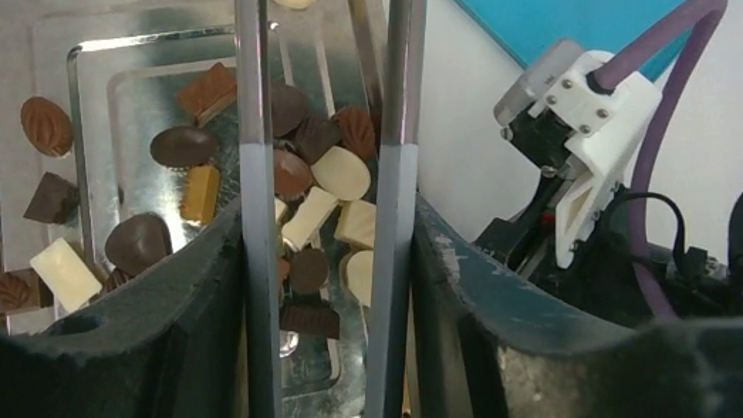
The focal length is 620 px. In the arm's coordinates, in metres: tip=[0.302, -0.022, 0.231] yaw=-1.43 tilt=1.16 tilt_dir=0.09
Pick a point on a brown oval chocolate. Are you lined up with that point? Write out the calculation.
Brown oval chocolate: pixel (46, 122)
Spot straight below the gripper: (293, 255)
Gap right in the picture ≈ -0.139 m
Gap up in the picture ≈ 0.071 m
Picture right, in the arm's axes = (cos(yaw), sin(yaw)) = (cos(-1.43), sin(-1.43)) = (0.140, -0.990)
Picture up, in the arm's axes = (-sin(yaw), cos(yaw)) = (0.990, 0.140)
Move = gap right × picture right + gap up × picture up = -0.139 × (0.140, -0.990) + 0.071 × (0.990, 0.140) = (0.051, 0.148) m
Target = tip + move = (0.302, -0.022) + (0.051, 0.148) = (0.353, 0.126) m
Distance to move = √(0.051² + 0.148²) = 0.157 m
Lined up (within 0.02 m)? 0.157 ≥ 0.02, so no
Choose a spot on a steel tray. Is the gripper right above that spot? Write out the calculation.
Steel tray: pixel (87, 20)
Spot straight below the gripper: (293, 255)
Gap right in the picture ≈ -0.128 m
Gap up in the picture ≈ 0.140 m
Picture right, in the arm's axes = (cos(yaw), sin(yaw)) = (cos(-1.43), sin(-1.43)) = (0.140, -0.990)
Picture up, in the arm's axes = (-sin(yaw), cos(yaw)) = (0.990, 0.140)
Move = gap right × picture right + gap up × picture up = -0.128 × (0.140, -0.990) + 0.140 × (0.990, 0.140) = (0.121, 0.146) m
Target = tip + move = (0.302, -0.022) + (0.121, 0.146) = (0.423, 0.124) m
Distance to move = √(0.121² + 0.146²) = 0.190 m
Lined up (within 0.02 m)? 0.190 ≥ 0.02, so no
